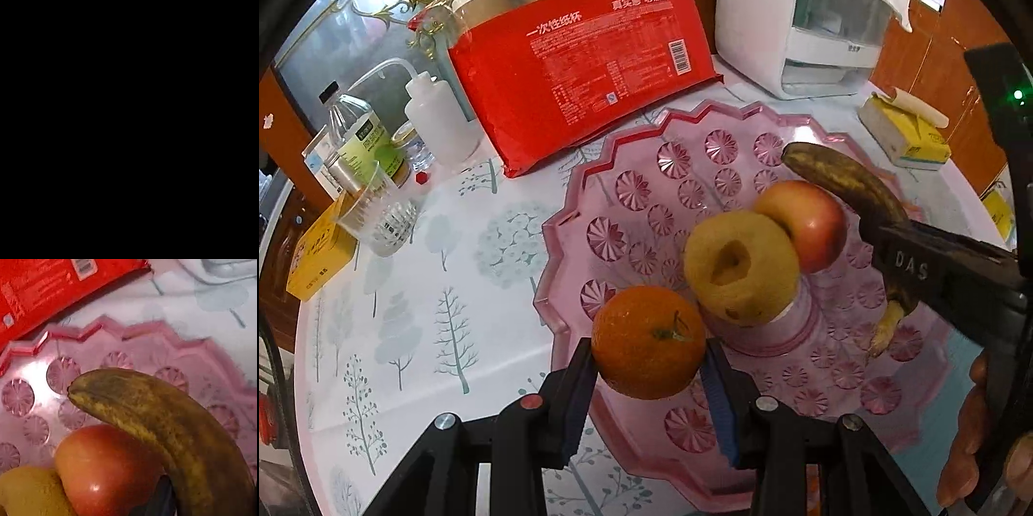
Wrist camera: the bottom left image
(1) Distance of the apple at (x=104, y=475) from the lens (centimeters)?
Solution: 14.3 cm, roughly.
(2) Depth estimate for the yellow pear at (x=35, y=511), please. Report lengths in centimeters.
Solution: Roughly 13.8 cm.
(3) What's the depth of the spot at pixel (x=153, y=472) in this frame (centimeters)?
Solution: 14.6 cm from the camera.
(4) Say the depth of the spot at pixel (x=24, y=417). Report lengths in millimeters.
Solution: The depth is 216 mm.
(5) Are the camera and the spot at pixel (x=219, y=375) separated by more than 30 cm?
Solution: Nope.
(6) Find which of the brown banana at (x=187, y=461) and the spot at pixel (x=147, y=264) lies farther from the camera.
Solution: My answer is the spot at pixel (x=147, y=264).
